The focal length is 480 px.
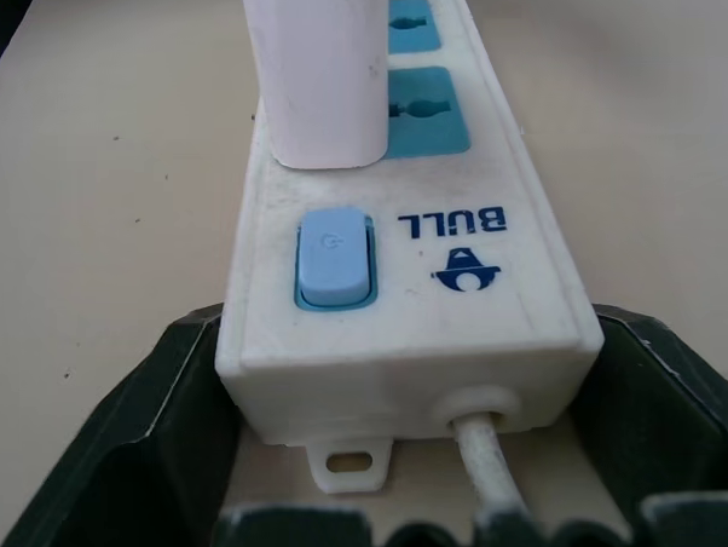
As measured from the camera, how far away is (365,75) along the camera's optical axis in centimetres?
7.9

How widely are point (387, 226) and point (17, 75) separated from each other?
18.1 centimetres

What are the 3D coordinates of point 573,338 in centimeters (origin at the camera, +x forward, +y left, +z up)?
(6.5, -2.9, -0.9)

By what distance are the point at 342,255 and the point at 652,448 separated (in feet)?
0.171

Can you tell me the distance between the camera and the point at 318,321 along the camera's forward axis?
0.225 feet

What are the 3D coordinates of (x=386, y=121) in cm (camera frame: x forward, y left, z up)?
(8.9, -0.4, 2.8)

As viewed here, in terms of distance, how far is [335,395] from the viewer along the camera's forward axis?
0.070 m

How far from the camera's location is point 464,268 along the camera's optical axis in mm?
74

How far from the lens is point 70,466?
0.056 metres

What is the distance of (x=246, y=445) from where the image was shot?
9.3 cm

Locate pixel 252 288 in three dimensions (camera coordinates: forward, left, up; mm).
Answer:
(73, 17, -2)

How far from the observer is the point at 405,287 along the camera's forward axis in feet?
0.237

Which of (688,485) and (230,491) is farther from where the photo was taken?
(230,491)

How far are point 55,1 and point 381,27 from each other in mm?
217

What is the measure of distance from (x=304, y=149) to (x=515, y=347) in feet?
0.166

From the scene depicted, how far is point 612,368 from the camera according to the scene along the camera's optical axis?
7.5 centimetres

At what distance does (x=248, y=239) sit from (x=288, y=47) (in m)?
0.031

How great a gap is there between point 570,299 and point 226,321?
0.164 feet

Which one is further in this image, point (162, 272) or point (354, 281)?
point (162, 272)

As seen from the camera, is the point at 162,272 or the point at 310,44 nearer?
the point at 310,44

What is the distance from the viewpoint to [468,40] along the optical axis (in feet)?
0.394
